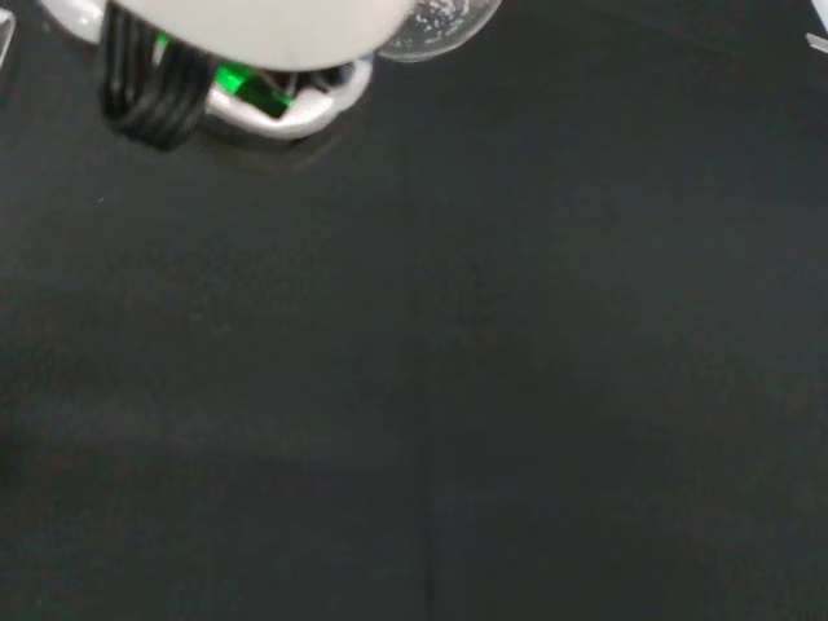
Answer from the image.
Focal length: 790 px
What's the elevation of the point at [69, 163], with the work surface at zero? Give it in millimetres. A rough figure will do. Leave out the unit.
0
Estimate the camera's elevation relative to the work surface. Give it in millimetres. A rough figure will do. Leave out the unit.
322
